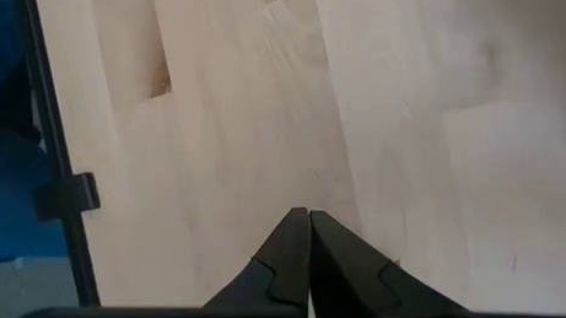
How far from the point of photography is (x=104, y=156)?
0.257m

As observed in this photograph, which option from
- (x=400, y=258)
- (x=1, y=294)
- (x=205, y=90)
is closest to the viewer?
(x=400, y=258)

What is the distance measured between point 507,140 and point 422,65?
51 mm

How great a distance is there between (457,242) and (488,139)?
0.168ft

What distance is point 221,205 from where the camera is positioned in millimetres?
233

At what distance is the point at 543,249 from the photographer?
18.2cm

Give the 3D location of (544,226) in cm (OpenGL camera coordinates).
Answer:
(11.8, -3.0, -18.1)

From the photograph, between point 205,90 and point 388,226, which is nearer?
point 388,226

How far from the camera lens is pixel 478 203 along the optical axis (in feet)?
0.620

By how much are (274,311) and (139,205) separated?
0.235m

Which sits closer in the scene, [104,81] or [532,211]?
[532,211]

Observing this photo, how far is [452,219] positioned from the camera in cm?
19.4

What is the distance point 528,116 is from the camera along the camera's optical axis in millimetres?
179

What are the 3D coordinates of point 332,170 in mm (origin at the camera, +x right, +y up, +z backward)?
(26, -6, -210)

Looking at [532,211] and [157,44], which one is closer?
[532,211]

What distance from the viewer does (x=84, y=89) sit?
25.7cm

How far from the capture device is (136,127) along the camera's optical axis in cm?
24.7

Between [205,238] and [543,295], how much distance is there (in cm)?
17.5

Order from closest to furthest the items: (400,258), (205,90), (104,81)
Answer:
(400,258) < (205,90) < (104,81)

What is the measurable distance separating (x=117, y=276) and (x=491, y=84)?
0.818ft

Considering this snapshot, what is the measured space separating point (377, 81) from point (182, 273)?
0.532ft

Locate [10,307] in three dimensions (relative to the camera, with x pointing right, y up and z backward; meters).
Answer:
(-0.965, -0.526, -1.380)

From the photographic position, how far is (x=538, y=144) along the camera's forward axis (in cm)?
17.9
